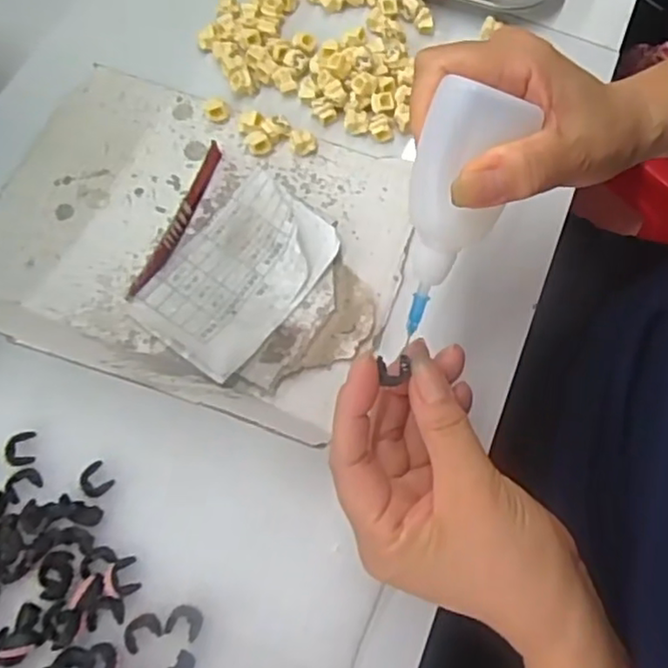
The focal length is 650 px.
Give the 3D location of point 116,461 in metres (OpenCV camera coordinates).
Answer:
(-0.102, 0.057, 0.363)

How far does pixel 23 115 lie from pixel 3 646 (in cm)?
28.2

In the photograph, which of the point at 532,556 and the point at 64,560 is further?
the point at 64,560

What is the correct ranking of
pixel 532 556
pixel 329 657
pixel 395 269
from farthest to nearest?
pixel 395 269
pixel 329 657
pixel 532 556

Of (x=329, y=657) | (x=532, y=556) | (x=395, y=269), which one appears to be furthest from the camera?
(x=395, y=269)

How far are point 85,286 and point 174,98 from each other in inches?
5.00

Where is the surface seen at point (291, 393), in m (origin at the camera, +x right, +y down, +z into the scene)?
(-0.018, 0.027, 0.358)

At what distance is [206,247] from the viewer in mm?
382

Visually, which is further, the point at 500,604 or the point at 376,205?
the point at 376,205

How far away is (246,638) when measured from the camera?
338mm

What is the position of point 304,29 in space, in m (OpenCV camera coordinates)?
(-0.020, -0.214, 0.431)

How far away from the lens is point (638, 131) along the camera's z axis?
0.26 metres

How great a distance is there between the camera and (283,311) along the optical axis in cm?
36.8

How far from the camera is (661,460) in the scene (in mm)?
276

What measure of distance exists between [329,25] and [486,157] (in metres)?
0.26

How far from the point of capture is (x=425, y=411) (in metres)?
0.28

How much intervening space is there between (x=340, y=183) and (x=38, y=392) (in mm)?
191

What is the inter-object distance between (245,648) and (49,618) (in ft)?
0.29

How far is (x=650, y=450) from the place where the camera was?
0.29m

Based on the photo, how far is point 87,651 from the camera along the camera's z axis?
34.3 centimetres

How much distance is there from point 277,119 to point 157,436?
0.19 metres

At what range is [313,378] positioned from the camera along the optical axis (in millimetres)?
359
